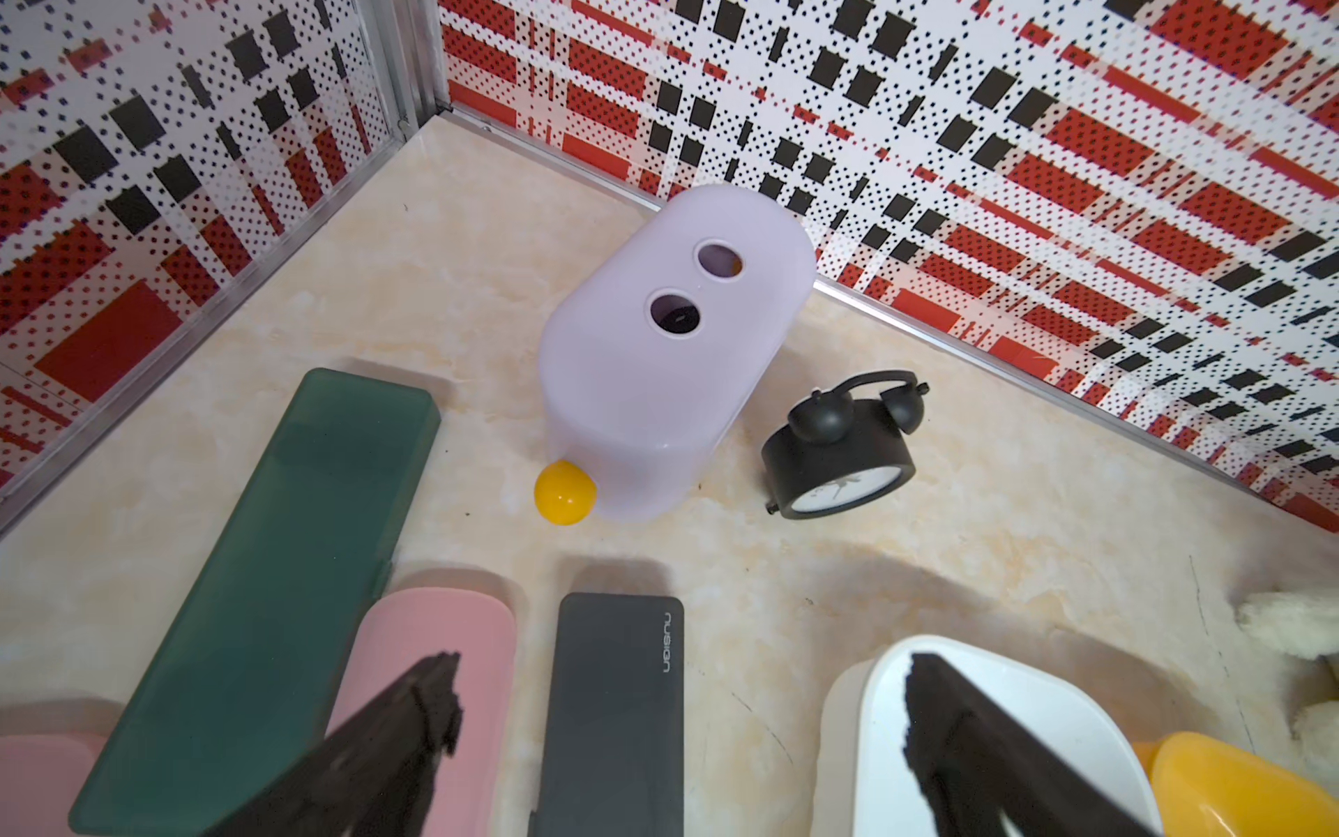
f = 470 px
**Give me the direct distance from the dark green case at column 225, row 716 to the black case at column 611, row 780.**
Approximately 167 mm.

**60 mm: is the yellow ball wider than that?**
No.

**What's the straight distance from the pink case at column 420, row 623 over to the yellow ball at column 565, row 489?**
Approximately 101 mm.

